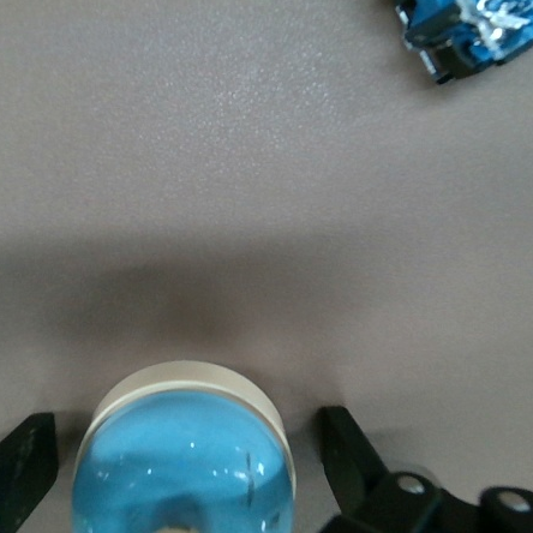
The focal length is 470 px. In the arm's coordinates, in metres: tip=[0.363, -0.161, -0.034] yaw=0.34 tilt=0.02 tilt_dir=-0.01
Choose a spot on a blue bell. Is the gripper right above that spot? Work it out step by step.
Blue bell: at (181, 455)
Going straight down, the gripper lands at: (188, 415)
Error right in the image ≈ 0.001 m
Error up in the image ≈ 0.014 m, ignoring height (the point only appears below the landing spot because of the viewpoint)
Image right, in the arm's axes = (cos(yaw), sin(yaw)) = (cos(0.34), sin(0.34)) = (0.943, 0.333)
Image up, in the arm's axes = (-sin(yaw), cos(yaw)) = (-0.333, 0.943)
Move = error right × image right + error up × image up = 0.001 × (0.943, 0.333) + 0.014 × (-0.333, 0.943) = (-0.004, 0.014) m
Target = tip + move = (0.363, -0.161) + (-0.004, 0.014) = (0.359, -0.147) m
Distance to move = √((-0.004)² + 0.014²) = 0.015 m
Lined up (within 0.02 m)? 0.015 < 0.02, so yes
